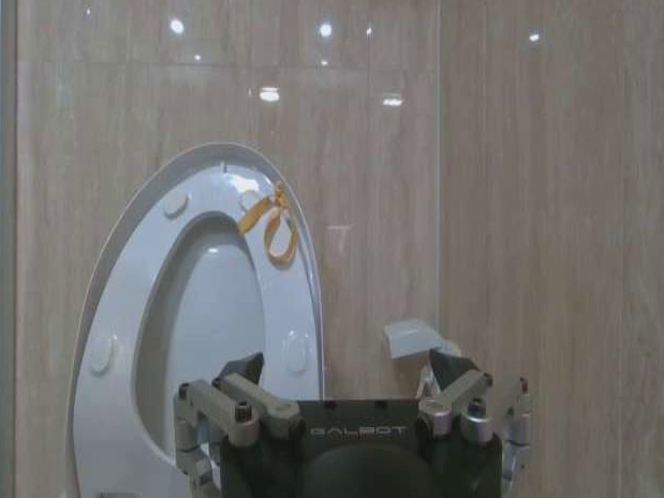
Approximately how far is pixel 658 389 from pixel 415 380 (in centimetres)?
58.7

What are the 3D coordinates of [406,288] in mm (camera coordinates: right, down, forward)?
(180, 72, 854)

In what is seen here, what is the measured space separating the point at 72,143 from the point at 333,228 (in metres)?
0.652

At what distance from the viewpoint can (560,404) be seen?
40.5cm

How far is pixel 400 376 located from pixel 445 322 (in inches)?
5.89

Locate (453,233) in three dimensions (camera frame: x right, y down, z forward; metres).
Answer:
(0.265, -0.025, 0.765)

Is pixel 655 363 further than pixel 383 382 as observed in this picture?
No

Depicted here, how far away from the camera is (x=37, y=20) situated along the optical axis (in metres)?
0.855

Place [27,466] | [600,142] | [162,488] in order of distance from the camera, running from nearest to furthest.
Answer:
[600,142]
[162,488]
[27,466]

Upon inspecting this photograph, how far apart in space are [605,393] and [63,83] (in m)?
1.133

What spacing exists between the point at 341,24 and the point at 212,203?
505 millimetres

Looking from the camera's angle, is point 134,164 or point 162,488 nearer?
point 162,488

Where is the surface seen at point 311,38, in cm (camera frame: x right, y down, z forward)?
(-5.1, -38.6, 86.1)

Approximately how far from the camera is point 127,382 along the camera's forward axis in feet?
1.655

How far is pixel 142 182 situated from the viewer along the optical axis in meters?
0.851

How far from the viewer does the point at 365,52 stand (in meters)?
0.862

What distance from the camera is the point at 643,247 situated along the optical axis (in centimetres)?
30.7

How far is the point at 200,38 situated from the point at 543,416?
35.73 inches

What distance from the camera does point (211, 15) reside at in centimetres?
85.9

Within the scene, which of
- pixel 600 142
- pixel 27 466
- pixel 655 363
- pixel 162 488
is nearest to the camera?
pixel 655 363

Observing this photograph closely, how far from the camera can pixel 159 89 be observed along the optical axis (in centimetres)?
85.4

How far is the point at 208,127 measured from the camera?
85.4 centimetres
